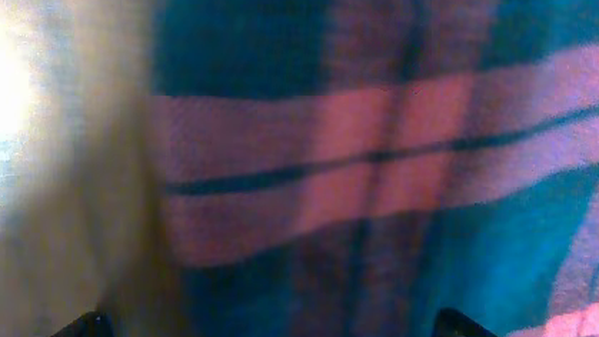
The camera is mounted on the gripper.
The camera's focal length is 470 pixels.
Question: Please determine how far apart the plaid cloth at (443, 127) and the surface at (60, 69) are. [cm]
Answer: Approximately 6.7 centimetres

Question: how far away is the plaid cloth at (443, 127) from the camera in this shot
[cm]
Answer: Approximately 8.9 centimetres

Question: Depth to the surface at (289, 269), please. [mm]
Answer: Approximately 86 millimetres

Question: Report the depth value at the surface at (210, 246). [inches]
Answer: Approximately 3.1 inches

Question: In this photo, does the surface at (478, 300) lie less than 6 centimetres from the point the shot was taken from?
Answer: No

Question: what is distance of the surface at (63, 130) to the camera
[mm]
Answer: Approximately 71 millimetres

